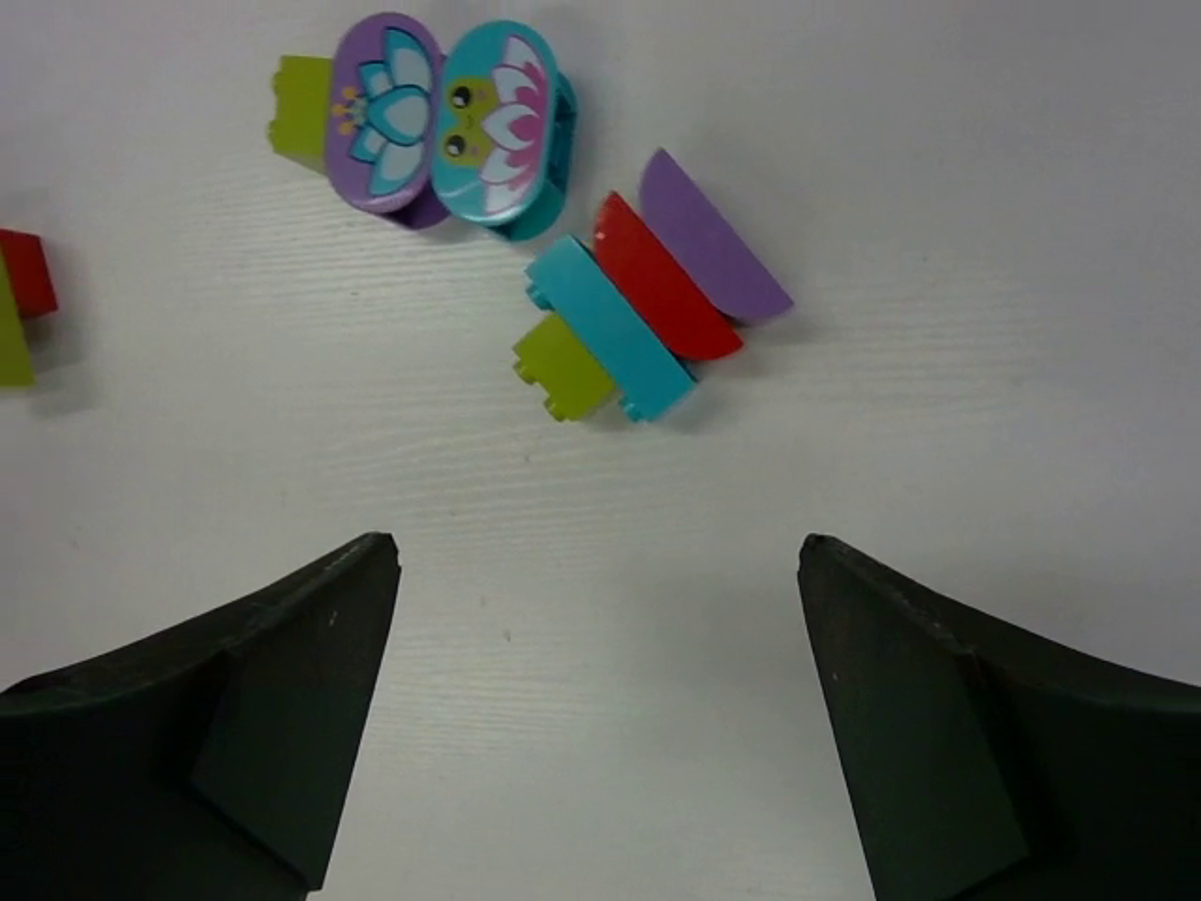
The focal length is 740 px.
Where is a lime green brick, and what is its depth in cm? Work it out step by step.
Position in the image: (303, 79)
Edge pixels: (295, 160), (303, 57)
Apparent span = sqrt((303 - 295)^2 + (160 - 57)^2) = 103 px
Real span: about 3.3 cm
Distance from the camera = focal length * real span / apparent span = 740 * 3.3 / 103 = 23.7 cm
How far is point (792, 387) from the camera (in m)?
0.253
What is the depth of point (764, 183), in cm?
24.8
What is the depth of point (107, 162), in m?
0.290
